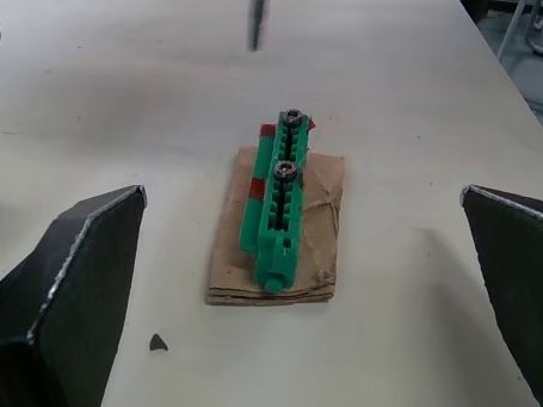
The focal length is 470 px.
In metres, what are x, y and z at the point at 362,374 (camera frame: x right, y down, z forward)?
(0.017, 0.032, 0.092)

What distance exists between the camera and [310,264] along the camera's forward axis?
106 millimetres

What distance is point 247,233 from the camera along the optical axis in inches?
4.13

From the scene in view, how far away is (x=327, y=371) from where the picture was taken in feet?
0.30

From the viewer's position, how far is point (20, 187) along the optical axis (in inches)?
4.98

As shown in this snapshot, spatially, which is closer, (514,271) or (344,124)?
(514,271)

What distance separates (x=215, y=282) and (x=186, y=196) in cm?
3.1

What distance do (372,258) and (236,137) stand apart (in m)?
0.06

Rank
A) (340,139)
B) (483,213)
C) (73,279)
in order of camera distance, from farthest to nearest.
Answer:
(340,139) > (483,213) > (73,279)

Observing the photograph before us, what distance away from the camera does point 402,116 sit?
0.15 metres

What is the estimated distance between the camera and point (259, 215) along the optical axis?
108 mm

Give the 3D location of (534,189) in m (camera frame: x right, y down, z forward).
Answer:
(0.073, -0.004, 0.131)

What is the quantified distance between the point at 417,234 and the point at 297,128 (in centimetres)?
4.0

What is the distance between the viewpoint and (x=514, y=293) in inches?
3.25

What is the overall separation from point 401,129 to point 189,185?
69 millimetres

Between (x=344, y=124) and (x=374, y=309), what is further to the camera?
(x=344, y=124)

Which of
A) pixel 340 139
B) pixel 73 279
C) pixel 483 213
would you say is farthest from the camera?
pixel 340 139

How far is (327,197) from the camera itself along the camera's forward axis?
0.12 metres

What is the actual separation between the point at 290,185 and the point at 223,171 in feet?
0.11

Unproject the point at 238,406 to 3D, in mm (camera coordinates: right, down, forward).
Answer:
(-6, 37, 88)

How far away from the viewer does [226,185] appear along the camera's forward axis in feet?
0.42

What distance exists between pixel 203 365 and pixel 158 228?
3.8 centimetres
